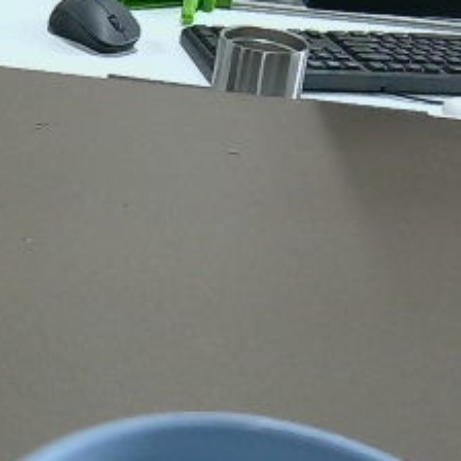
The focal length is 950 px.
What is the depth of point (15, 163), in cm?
45.2
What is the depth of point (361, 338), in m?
0.350
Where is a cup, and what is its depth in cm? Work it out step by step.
Position in the image: (262, 60)
Opposite edges: (217, 56), (303, 66)
Size in the image = sqrt((303 - 217)^2 + (66 - 56)^2) = 87 px
True size ≈ 5.4 cm
Depth = focal length * true size / size in the image = 950 * 5.4 / 87 = 59.0 cm
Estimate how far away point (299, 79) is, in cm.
59.4
